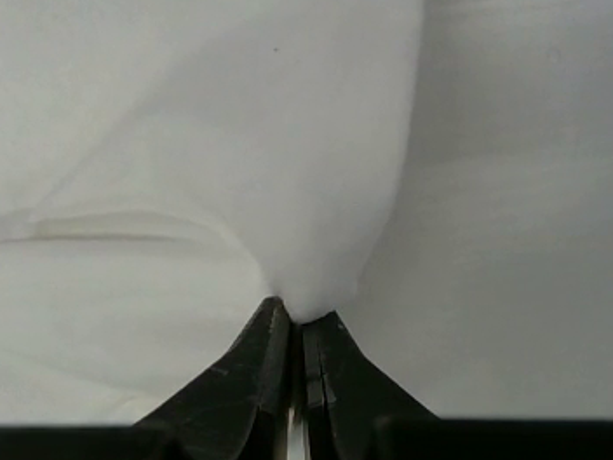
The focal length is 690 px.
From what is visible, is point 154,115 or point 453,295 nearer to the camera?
point 154,115

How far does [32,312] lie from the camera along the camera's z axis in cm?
19.5

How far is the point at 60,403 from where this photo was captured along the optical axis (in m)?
0.206

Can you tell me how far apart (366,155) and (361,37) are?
30mm

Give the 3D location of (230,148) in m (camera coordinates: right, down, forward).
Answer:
(-0.019, -0.021, 0.175)

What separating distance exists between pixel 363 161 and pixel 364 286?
3.9cm

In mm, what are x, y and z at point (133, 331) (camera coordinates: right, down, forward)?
(-48, 28, 191)

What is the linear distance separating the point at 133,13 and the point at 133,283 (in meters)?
0.071

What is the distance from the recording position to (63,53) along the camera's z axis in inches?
6.96

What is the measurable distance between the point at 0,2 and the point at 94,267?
0.073 m

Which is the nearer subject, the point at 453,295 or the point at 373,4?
the point at 373,4

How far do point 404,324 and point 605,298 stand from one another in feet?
0.186

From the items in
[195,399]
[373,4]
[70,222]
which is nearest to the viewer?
[195,399]

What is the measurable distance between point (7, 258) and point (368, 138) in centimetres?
10.6

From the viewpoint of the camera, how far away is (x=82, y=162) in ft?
0.595

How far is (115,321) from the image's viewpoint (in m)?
0.191

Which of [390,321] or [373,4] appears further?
[390,321]

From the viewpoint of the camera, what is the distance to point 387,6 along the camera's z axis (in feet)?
0.547

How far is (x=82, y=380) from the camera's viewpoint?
20.1cm

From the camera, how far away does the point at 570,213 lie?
0.187 meters

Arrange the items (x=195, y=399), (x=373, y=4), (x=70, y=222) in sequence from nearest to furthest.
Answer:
(x=195, y=399)
(x=373, y=4)
(x=70, y=222)

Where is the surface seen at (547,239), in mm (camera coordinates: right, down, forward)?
(66, 3, 189)

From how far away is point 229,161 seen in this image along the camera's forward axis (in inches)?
6.91
